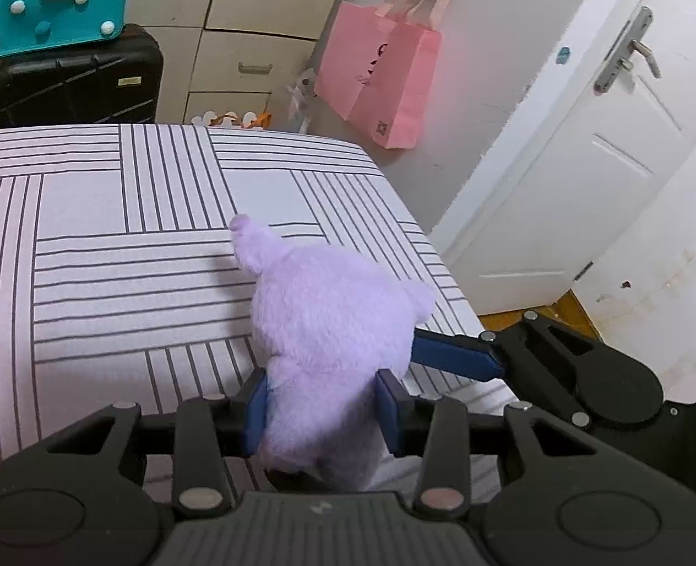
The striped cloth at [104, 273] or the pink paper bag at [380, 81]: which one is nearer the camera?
The striped cloth.
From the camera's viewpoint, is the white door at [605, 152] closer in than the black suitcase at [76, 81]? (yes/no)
No.
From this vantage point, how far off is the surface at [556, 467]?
6.5 centimeters.
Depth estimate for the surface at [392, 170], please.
90.8 centimeters.
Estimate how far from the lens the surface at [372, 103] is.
80.8 centimeters.
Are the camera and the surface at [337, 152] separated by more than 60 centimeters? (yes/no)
No.
